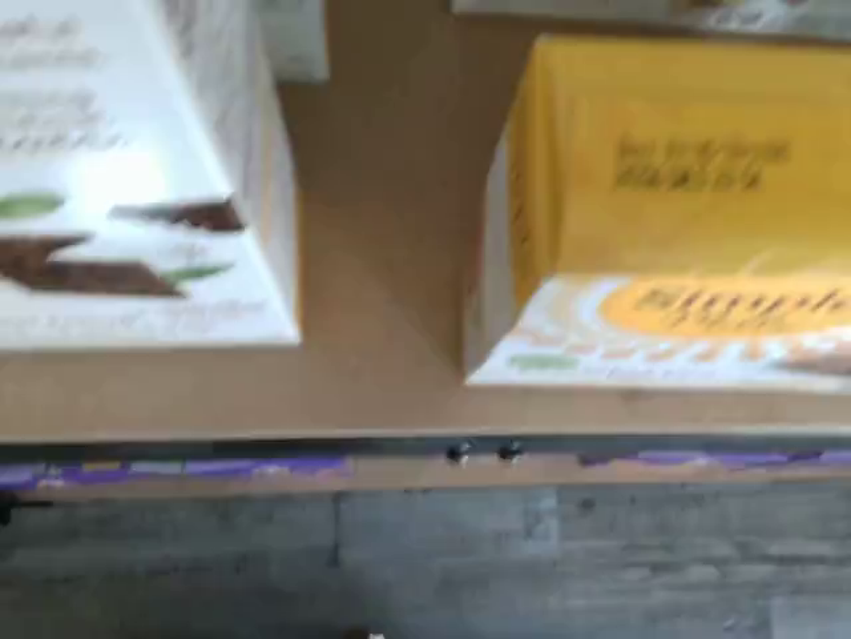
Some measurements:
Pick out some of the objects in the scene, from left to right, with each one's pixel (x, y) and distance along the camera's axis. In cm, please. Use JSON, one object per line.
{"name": "white box", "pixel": [148, 188], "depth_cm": 13.2}
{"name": "yellow box", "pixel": [656, 213], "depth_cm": 13.6}

